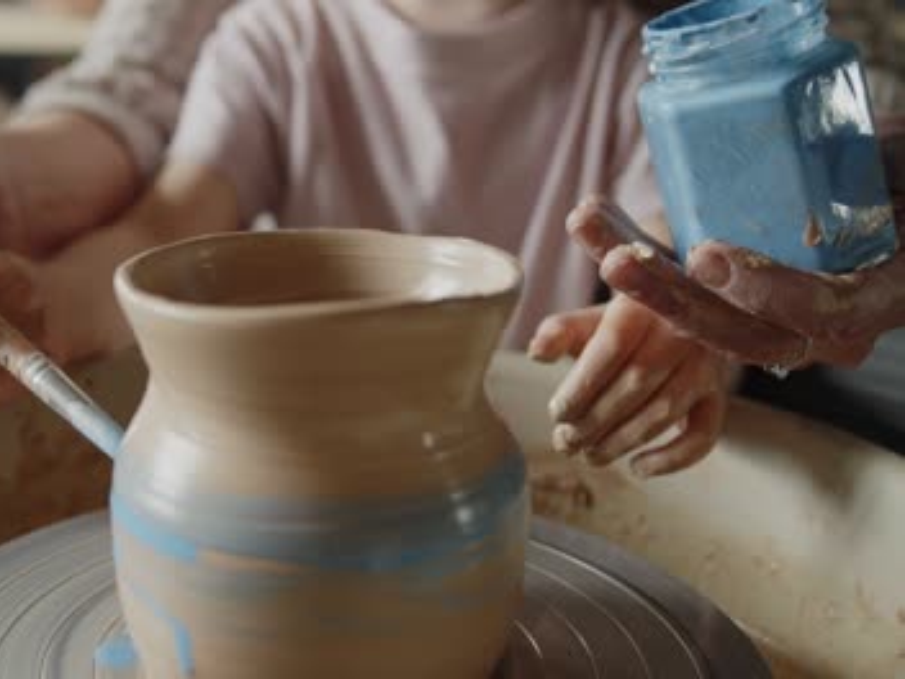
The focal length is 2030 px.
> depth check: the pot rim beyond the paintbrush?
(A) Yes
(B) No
B
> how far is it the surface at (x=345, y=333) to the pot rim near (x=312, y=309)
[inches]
0.5 in
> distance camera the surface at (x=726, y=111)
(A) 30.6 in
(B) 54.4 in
A
